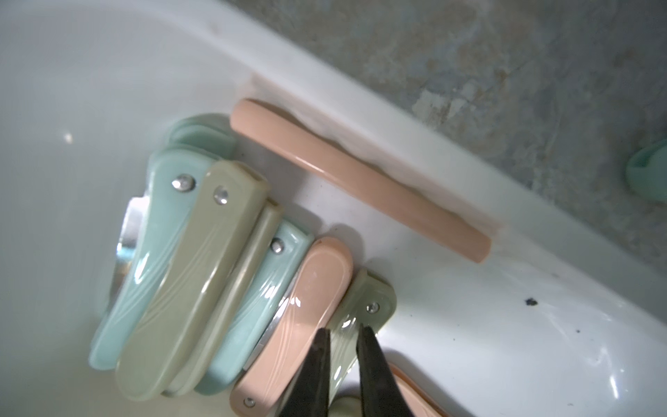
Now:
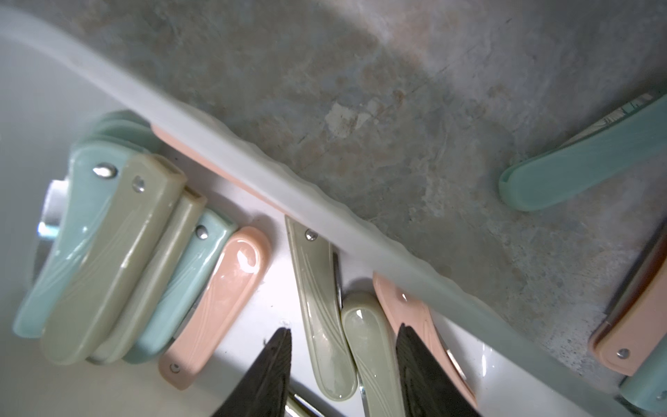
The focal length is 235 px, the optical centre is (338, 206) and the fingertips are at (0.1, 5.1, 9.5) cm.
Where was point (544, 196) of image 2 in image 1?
out of view
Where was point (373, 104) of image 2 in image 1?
[470, 87]
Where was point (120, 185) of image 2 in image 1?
[199, 197]
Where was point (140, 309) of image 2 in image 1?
[213, 336]
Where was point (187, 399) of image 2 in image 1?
out of view
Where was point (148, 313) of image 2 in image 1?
[224, 339]
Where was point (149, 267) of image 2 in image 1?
[226, 288]
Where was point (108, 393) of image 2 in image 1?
out of view
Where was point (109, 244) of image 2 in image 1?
[189, 265]
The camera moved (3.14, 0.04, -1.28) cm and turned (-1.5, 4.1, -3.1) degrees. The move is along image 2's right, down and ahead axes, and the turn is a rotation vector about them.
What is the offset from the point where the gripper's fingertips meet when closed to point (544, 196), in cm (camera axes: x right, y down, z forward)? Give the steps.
Same point in image 1: out of view, so can't triangulate
Estimated depth ≈ 11.1 cm
Right of the camera = (x − centre x) × depth ÷ focal length = (544 − 338) × 11.1 ÷ 235 = 9.7 cm
Down from the camera = (y − centre y) × depth ÷ focal length = (196 − 206) × 11.1 ÷ 235 = -0.5 cm
From the fingertips = (right, down, depth) − fingertips = (9.7, -0.5, 11.1) − (0.1, 5.1, 9.5) = (9.6, -5.6, 1.6) cm
Between the fingers? no
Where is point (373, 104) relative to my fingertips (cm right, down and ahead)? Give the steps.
Same point in image 1: (470, 87)
Lens distortion: small
Corrected for the turn = (470, 87) rotated by (1.5, -4.1, 3.1) degrees = (456, 91)
Parallax in x = 456 − 373 = 83 px
Pixels from centre = 456 − 338 = 118 px
Depth = (focal length × move right − pixels from centre × move ahead) ÷ parallax = (235 × 3.14 − 118 × (-1.28)) ÷ 83 = (737.9 − (-151.04)) ÷ 83 = 888.94 ÷ 83 = 10.7 cm
Right of the camera ≈ 1.6 cm
Down from the camera ≈ -4.3 cm
From the fingertips = (right, down, depth) − fingertips = (1.6, -4.3, 10.7) − (0.1, 5.1, 9.5) = (1.5, -9.4, 1.2) cm
Between the fingers? no
